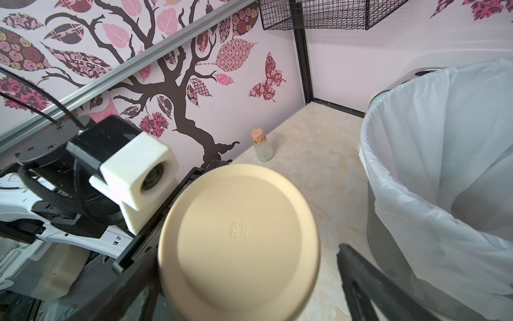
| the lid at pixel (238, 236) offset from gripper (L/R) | left: 0.3 inches |
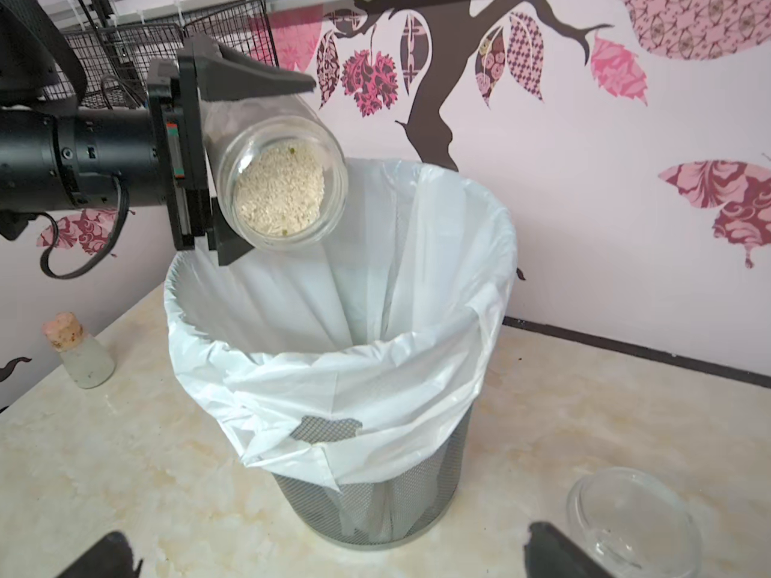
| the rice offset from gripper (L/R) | left: 1.3 inches |
